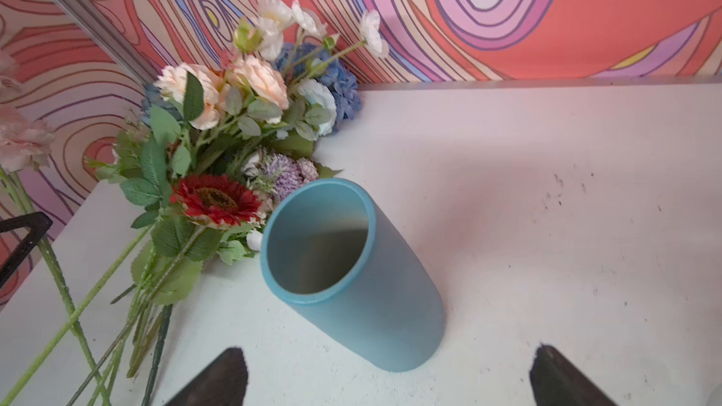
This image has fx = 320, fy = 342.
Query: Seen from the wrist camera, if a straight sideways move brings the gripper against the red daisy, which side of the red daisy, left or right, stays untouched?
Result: left
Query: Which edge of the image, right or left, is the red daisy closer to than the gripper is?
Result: left
